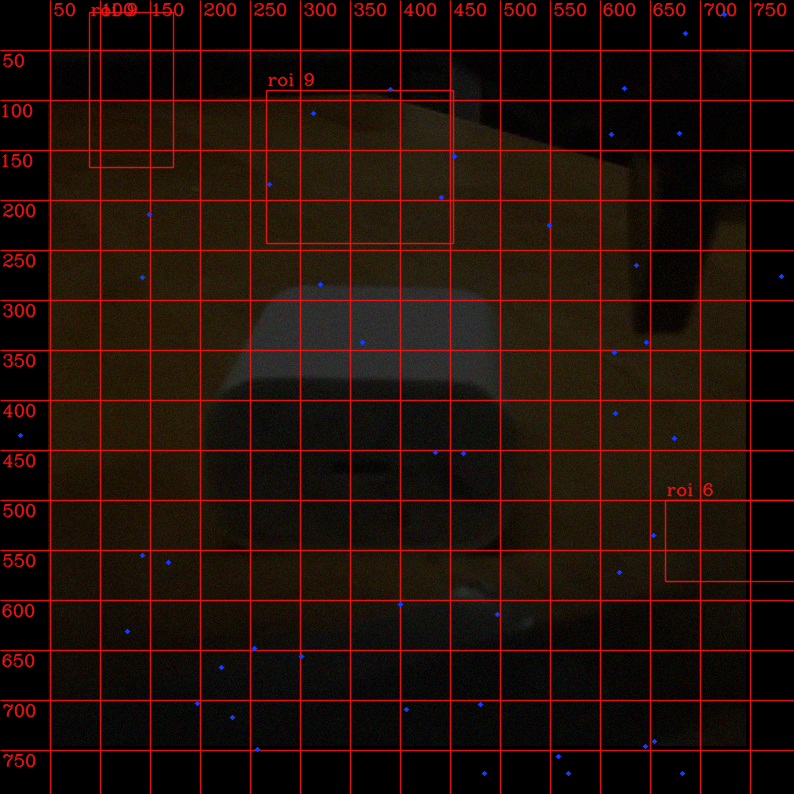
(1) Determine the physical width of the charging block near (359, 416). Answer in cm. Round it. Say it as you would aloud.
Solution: four centimetres
